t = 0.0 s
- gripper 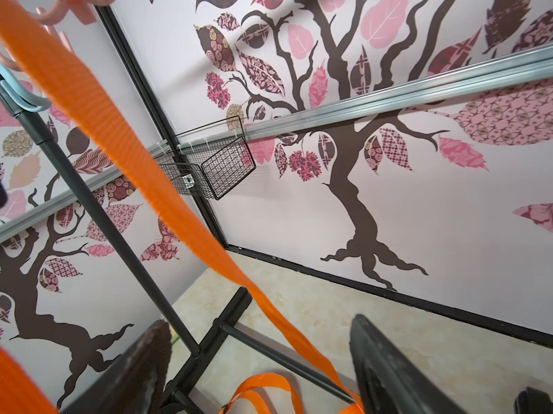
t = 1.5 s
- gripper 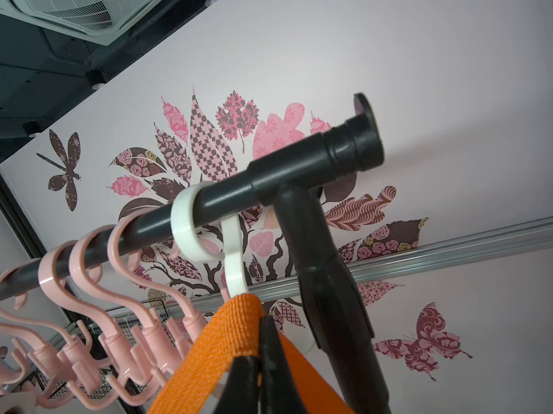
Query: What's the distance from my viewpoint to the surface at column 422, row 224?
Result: About 46.6 cm
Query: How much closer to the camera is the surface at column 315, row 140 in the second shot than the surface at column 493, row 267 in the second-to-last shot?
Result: 34.9 cm
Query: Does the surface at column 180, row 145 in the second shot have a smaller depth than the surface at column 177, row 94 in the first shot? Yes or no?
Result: Yes
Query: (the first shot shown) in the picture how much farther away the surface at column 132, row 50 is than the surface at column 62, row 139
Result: About 9.6 cm
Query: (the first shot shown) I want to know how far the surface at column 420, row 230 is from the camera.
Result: About 49.9 cm
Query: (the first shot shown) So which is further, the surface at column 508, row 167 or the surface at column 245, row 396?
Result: The surface at column 245, row 396
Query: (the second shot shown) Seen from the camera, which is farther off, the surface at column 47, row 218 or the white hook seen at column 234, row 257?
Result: The surface at column 47, row 218
